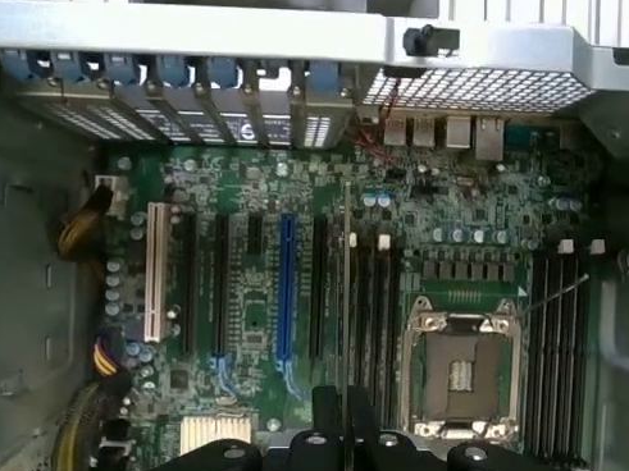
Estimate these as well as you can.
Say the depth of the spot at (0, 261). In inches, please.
Around 8.5 in

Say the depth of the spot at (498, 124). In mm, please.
Around 299 mm

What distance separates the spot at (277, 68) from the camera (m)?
Around 0.211 m

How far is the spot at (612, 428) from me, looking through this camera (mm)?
Around 318 mm

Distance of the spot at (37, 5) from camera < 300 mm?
Yes

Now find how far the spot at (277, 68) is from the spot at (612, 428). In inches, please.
Around 11.8 in

